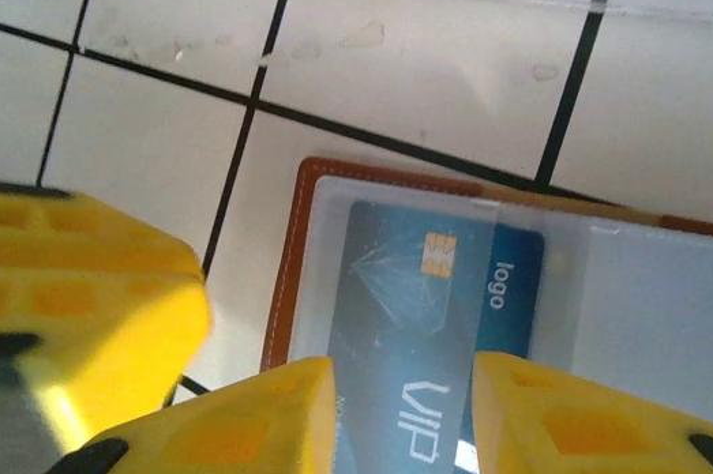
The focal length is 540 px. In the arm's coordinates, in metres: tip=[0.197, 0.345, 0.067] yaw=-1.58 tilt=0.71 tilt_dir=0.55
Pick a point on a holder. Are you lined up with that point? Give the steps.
Holder: at (285, 262)
Spot straight below the gripper: (479, 341)
Gap right in the picture ≈ -0.063 m
Gap up in the picture ≈ 0.019 m
Picture right, in the arm's axes = (cos(yaw), sin(yaw)) = (cos(-1.58), sin(-1.58)) = (-0.009, -1.000)
Picture up, in the arm's axes = (-sin(yaw), cos(yaw)) = (1.000, -0.009)
Move = gap right × picture right + gap up × picture up = -0.063 × (-0.009, -1.000) + 0.019 × (1.000, -0.009) = (0.020, 0.063) m
Target = tip + move = (0.197, 0.345) + (0.020, 0.063) = (0.217, 0.408) m
Distance to move = √(0.020² + 0.063²) = 0.066 m
Lined up (within 0.02 m)? 0.066 ≥ 0.02, so no
